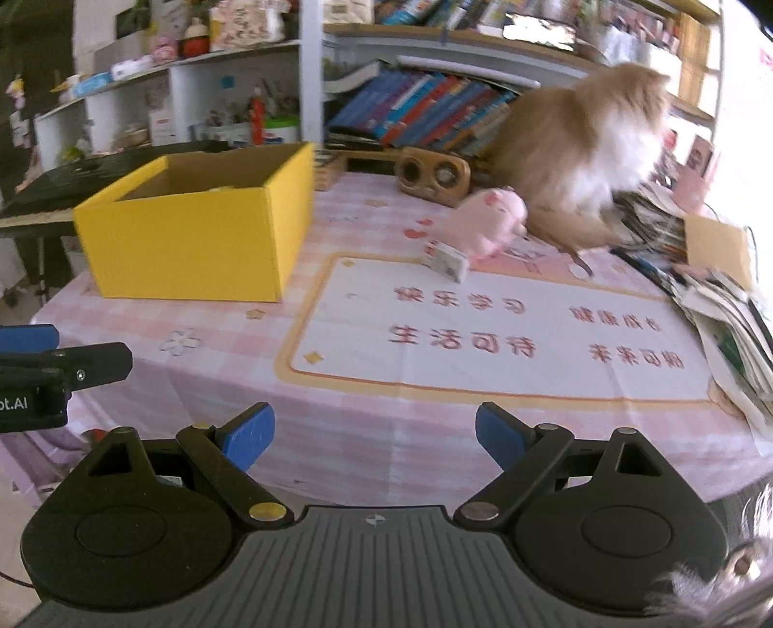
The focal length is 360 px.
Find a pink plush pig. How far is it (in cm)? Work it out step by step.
Location: (487, 223)
Opposite edges: (461, 201), (499, 252)
Size in the image = √((499 - 461)² + (252 - 201)²) = 64 px
Actual size ≈ 7.2 cm
Depth = focal length · actual size / size in the image = 360 · 7.2 / 64 = 40.5 cm
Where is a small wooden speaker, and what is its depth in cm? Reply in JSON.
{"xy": [432, 176], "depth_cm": 55.2}
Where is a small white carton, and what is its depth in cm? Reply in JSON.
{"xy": [447, 261], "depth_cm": 38.0}
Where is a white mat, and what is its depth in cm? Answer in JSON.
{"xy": [497, 328], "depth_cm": 32.6}
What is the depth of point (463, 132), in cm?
69.9
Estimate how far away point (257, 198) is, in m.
0.273
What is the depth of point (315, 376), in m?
0.272
